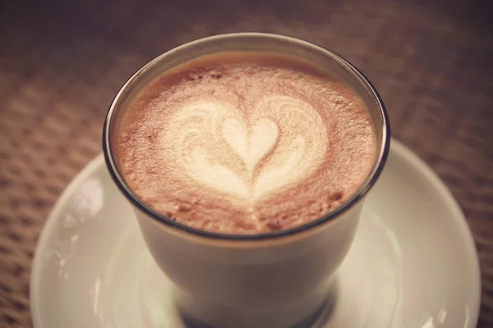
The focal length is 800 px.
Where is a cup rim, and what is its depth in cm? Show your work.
Location: (268, 234)
Endpoints: (105, 156), (389, 143)
Apparent span = √((389 - 105)² + (156 - 143)²) = 284 px
Actual span ≈ 8.2 cm
Depth = focal length × actual span / apparent span = 800 × 8.2 / 284 = 23.1 cm
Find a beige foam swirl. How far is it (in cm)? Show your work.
Location: (249, 145)
Endpoints: (163, 143), (326, 143)
Apparent span = 326 - 163 = 163 px
Actual span ≈ 5.3 cm
Depth = focal length × actual span / apparent span = 800 × 5.3 / 163 = 26.0 cm
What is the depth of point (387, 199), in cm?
30.1
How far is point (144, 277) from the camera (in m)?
0.285
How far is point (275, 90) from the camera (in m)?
0.275
